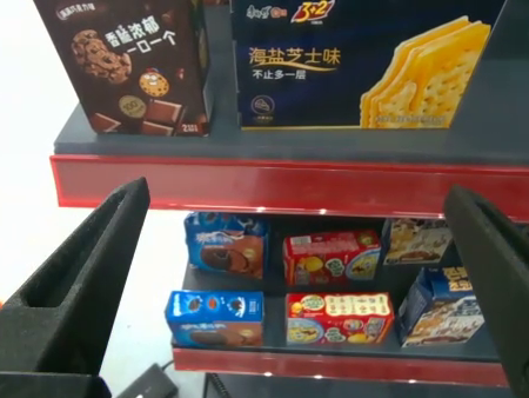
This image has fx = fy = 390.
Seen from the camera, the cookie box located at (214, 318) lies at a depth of 21.0 in.
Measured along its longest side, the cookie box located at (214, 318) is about 5.3 in.
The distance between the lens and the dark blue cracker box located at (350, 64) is 9.9 in.
